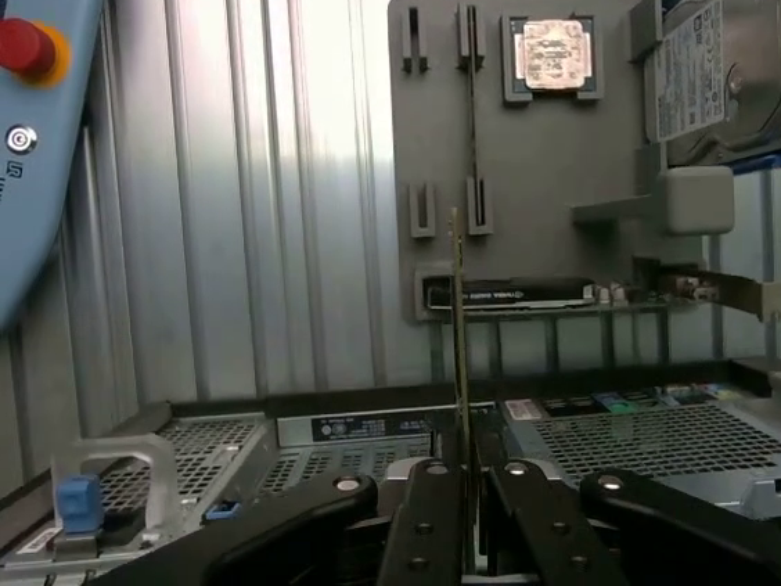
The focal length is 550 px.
Suppose the camera were aimed squarely at the hard drive. Which way, right or left, should it pan to center the square silver processor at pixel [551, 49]?
1) left
2) right
=> 1
After rotating the frame by 180°, which direction from the square silver processor, right or left, would you look to find the hard drive?
1) left
2) right
=> 1
